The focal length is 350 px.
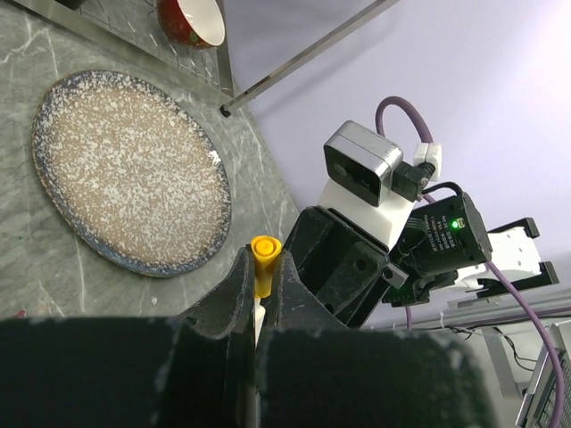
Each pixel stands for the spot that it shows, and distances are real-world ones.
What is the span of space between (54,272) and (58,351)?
360 millimetres

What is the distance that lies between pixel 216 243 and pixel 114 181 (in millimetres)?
158

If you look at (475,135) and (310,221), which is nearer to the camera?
(310,221)

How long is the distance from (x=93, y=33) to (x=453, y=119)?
0.60m

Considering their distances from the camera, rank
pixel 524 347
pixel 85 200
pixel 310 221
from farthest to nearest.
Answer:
pixel 524 347, pixel 85 200, pixel 310 221

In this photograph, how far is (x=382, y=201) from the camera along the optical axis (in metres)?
0.22

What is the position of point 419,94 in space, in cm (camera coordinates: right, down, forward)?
(25.7, -23.0, 65.9)

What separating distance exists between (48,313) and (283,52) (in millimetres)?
635

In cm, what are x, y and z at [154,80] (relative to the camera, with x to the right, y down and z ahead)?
(-19.7, -20.7, 52.8)

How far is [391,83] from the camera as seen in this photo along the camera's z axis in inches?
26.38

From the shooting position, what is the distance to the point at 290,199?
30.02 inches

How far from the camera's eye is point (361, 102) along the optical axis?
0.70 meters

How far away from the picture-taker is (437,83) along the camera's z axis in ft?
2.11

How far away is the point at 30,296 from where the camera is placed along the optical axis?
0.31 m

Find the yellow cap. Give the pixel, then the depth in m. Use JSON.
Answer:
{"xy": [266, 254], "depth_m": 0.129}

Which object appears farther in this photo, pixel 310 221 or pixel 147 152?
pixel 147 152

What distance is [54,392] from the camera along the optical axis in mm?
30

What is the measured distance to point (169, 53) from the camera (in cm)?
54.9
